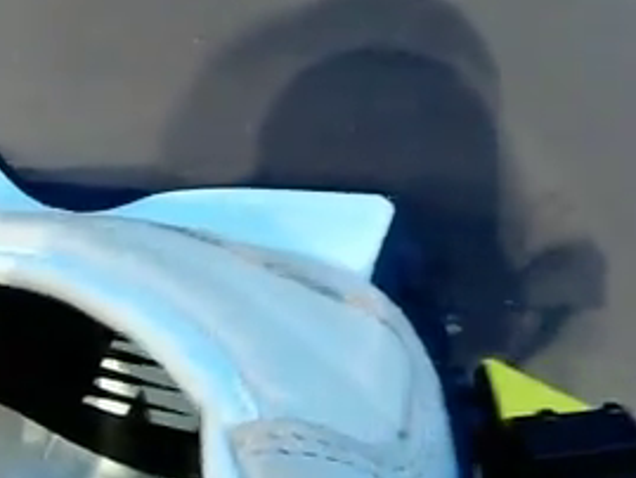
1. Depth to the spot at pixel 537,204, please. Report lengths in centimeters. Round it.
14 cm
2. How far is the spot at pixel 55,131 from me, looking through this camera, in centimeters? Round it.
15 cm
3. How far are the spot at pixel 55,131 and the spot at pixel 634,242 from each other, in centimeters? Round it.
20 cm
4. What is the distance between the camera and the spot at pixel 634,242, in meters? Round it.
0.14 m
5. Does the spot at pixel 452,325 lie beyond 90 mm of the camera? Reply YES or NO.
YES
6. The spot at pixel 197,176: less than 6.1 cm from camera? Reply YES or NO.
NO
